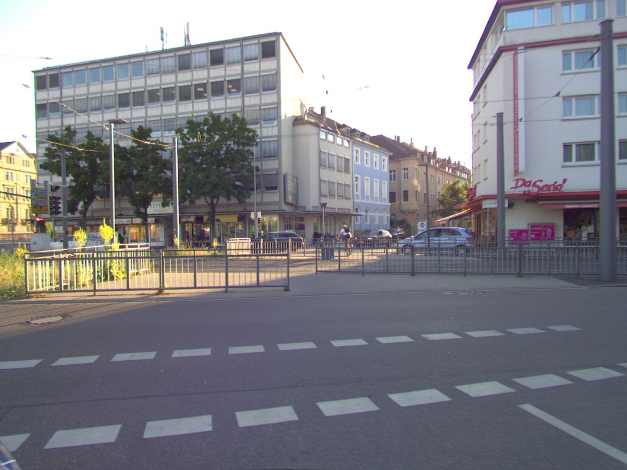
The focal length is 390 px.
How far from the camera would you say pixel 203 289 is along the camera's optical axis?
8695mm

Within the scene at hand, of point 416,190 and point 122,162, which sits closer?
point 122,162

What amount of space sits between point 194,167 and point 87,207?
14124 millimetres

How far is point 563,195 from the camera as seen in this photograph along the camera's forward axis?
24.3 metres

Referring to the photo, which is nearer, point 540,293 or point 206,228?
point 540,293

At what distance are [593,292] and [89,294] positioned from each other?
34.6 feet

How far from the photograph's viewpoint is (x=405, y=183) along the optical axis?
65.2m

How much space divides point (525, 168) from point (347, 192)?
23.6 m

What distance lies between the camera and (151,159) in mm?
31446

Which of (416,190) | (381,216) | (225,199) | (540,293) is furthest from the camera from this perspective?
(416,190)

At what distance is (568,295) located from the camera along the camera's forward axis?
813 centimetres

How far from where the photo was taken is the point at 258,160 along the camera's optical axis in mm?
37423

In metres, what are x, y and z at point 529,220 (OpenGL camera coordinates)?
(13.81, 0.93, -26.15)

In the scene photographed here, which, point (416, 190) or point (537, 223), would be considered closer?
point (537, 223)

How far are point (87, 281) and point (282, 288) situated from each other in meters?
5.10

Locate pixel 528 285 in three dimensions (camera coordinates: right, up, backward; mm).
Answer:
(4993, -1140, -9498)

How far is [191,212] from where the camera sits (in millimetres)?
38834

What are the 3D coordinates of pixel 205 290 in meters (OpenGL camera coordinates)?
(-2.39, -1.20, -8.45)

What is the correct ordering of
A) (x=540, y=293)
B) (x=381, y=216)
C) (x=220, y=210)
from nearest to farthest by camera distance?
1. (x=540, y=293)
2. (x=220, y=210)
3. (x=381, y=216)

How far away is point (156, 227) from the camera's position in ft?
132

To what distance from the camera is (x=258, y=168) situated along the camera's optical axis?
37.3 m

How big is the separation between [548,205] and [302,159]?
23.7 m

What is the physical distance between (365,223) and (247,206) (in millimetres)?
20071
